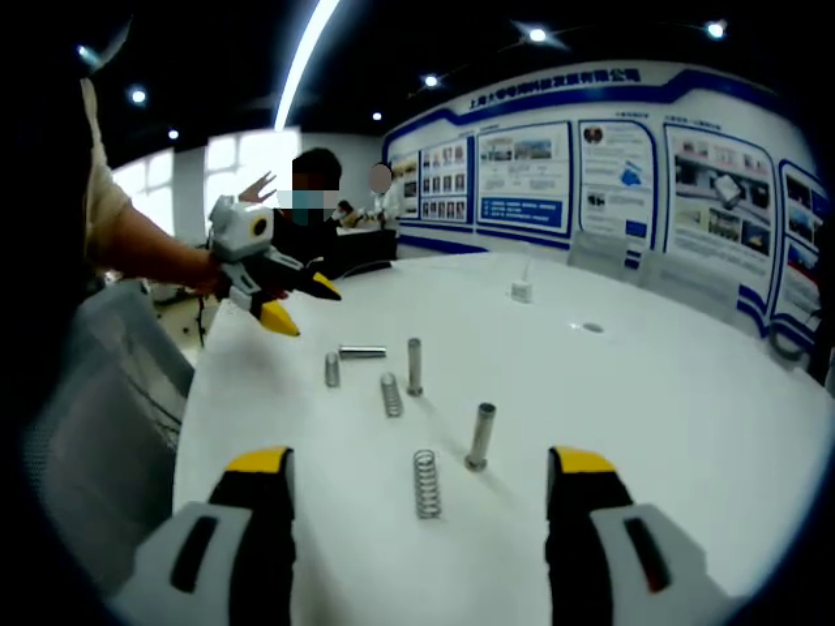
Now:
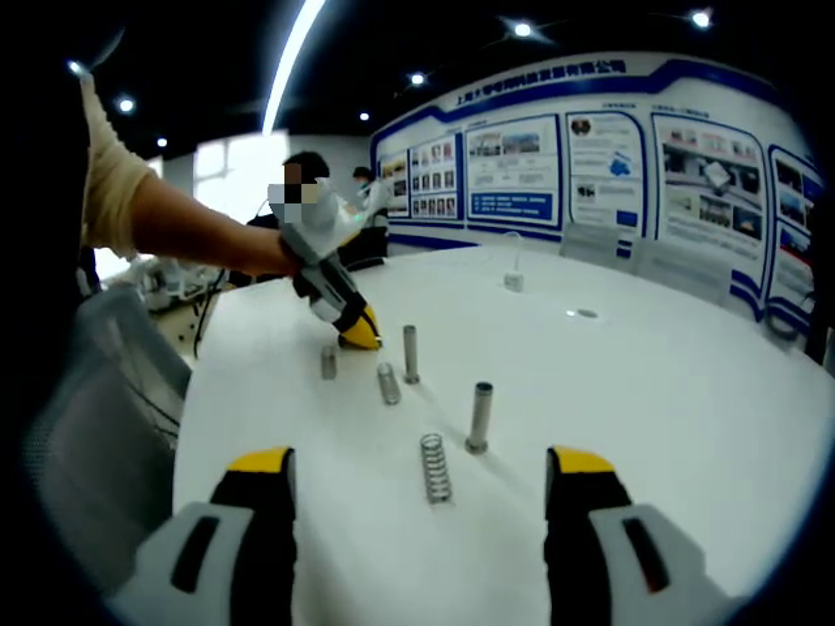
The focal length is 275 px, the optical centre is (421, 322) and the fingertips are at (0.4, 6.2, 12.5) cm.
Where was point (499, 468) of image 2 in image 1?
[496, 487]
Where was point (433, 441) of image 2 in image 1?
[426, 457]
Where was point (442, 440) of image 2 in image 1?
[436, 456]
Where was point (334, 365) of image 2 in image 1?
[338, 372]
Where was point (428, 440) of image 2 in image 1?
[421, 455]
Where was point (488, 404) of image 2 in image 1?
[490, 425]
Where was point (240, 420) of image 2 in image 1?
[242, 424]
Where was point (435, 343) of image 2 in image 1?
[439, 352]
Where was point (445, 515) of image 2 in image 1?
[437, 531]
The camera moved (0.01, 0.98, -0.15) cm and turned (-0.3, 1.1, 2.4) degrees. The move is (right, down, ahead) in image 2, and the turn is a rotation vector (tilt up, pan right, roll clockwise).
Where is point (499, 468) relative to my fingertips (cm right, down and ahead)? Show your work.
Same point in image 1: (496, 487)
Lens distortion: too large to triangulate
Depth by eye ≈ 16.6 cm
Right of the camera ≈ 5.3 cm
Down from the camera ≈ 10.2 cm
From the fingertips = (right, down, depth) − fingertips = (5.3, 10.2, 16.6) − (0.4, 6.2, 12.5) = (4.9, 4.0, 4.1) cm
Between the fingers? no
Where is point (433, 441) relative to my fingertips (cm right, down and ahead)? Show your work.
Same point in image 1: (426, 457)
Lens distortion: too large to triangulate
Depth by eye ≈ 19.1 cm
Right of the camera ≈ 0.9 cm
Down from the camera ≈ 8.9 cm
From the fingertips = (right, down, depth) − fingertips = (0.9, 8.9, 19.1) − (0.4, 6.2, 12.5) = (0.5, 2.7, 6.6) cm
Between the fingers? no
